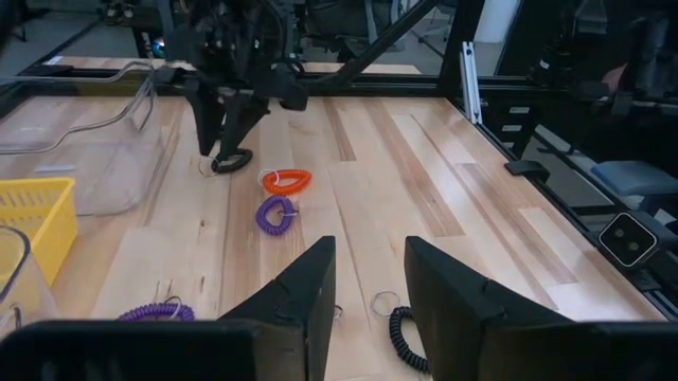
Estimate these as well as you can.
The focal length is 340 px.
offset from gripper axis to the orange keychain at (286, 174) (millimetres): 80 to the left and 69 down
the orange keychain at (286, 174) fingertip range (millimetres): 336
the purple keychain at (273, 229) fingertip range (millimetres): 266
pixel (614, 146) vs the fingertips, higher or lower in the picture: higher
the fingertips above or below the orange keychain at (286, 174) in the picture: below
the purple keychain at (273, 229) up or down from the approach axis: down
